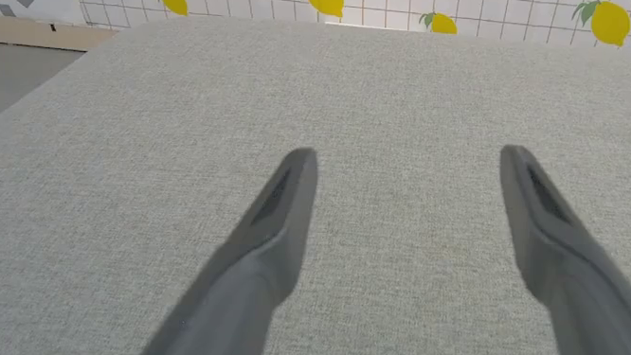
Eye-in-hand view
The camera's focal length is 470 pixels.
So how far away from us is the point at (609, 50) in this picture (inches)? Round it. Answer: The camera is 16 inches from the point at (609, 50).
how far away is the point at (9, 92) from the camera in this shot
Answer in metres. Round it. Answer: Close to 1.12 metres.
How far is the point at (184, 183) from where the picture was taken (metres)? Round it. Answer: Roughly 0.30 metres.
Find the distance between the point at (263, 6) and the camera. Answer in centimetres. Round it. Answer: Somewhere near 101 centimetres.
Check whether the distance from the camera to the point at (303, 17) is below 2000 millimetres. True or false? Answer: True
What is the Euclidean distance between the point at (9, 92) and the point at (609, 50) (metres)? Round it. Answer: roughly 1.20 metres
